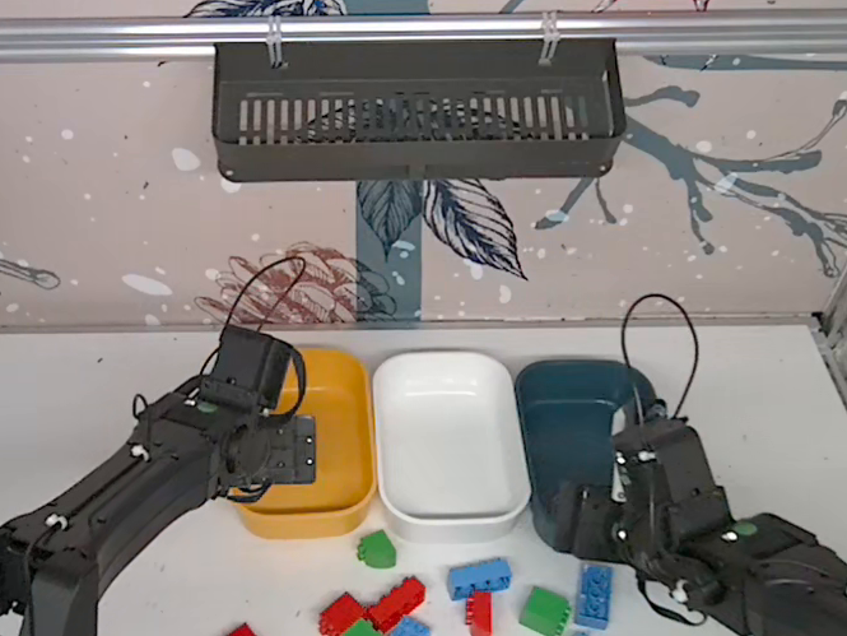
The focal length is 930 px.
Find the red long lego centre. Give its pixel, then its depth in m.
(408, 597), 0.952 m
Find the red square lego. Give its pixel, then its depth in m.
(344, 612), 0.953 m
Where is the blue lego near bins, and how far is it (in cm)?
(466, 580), 97.1 cm
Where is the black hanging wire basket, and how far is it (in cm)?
(543, 121), 107.8 cm
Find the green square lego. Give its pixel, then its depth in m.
(547, 612), 0.944 m
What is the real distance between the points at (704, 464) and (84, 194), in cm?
78.9
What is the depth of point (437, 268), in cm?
122.2
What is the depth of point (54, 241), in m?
1.179
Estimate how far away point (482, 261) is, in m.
1.213
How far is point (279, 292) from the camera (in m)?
1.243
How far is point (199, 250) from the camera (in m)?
1.192
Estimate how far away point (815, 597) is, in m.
0.575
